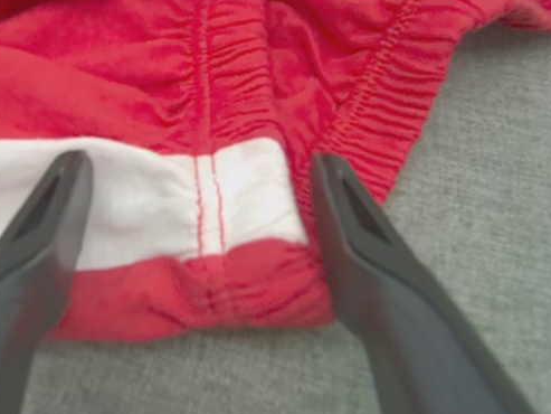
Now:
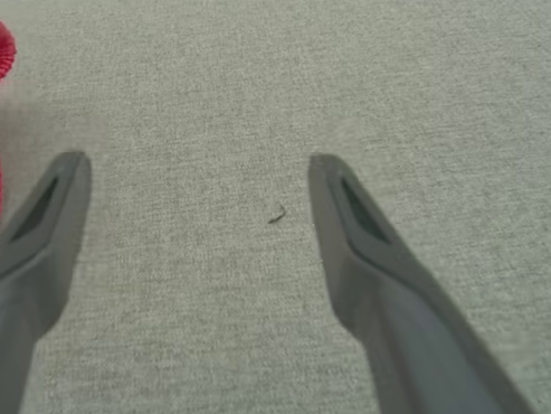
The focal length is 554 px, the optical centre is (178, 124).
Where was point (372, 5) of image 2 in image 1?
out of view
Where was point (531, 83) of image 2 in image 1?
out of view
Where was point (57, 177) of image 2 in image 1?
on the gripper
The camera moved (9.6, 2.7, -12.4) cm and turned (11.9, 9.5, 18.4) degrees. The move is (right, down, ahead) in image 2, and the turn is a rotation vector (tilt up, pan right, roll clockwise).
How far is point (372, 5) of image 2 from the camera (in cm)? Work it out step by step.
In image 1: out of view, so can't triangulate
Estimated depth ≈ 28.1 cm
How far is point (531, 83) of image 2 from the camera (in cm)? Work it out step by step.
In image 1: out of view, so can't triangulate
Estimated depth ≈ 21.9 cm
